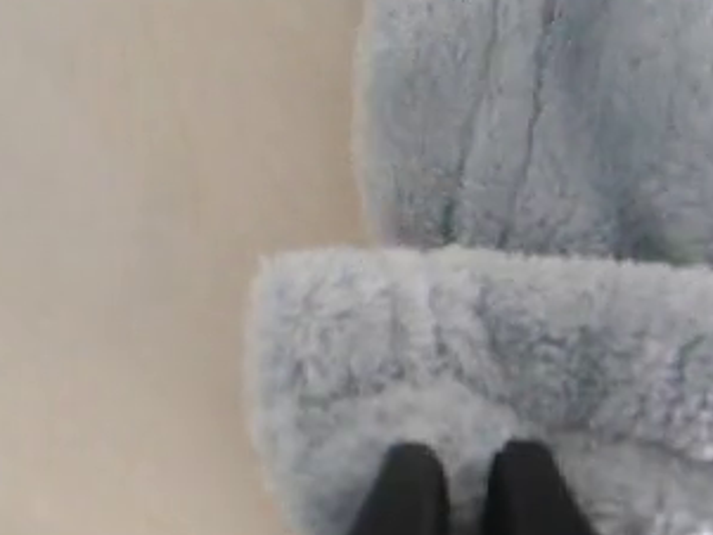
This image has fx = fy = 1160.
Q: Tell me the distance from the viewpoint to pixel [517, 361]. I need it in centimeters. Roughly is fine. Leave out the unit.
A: 12
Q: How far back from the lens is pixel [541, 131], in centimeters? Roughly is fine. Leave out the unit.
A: 14
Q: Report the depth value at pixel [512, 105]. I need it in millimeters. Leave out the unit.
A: 144
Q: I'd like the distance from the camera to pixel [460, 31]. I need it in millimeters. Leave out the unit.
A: 143
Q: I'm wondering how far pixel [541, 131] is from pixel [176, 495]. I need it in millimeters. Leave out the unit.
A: 82
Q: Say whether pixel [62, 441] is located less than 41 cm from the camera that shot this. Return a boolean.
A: True
